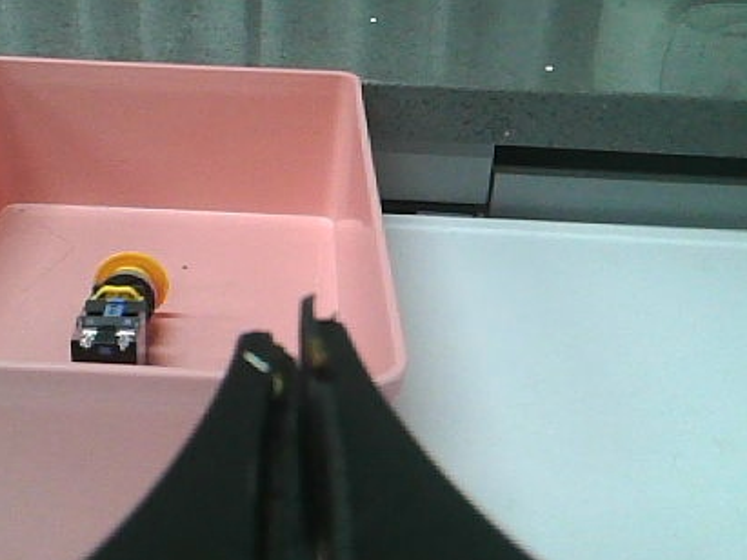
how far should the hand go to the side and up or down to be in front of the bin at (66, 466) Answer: Left by 7.3 cm, down by 12.9 cm
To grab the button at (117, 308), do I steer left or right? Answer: Left
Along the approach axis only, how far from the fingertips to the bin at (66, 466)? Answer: 14.1 cm
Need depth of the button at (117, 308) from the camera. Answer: 41.9 cm
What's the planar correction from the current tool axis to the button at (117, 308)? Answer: Left by 8.0 cm, down by 14.5 cm
